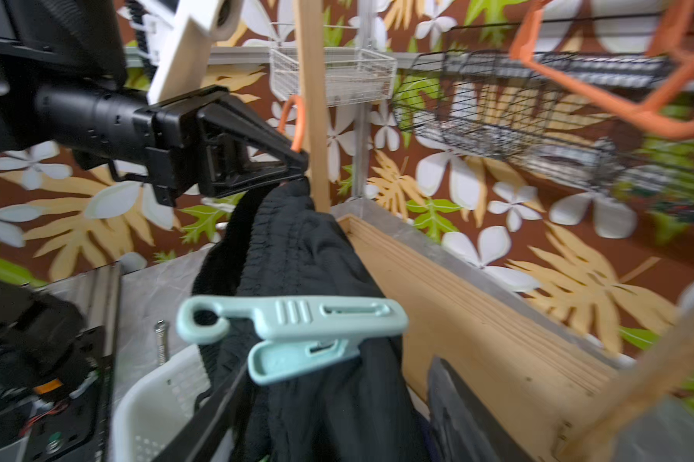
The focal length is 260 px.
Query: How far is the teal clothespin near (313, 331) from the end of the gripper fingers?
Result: 2.3 cm
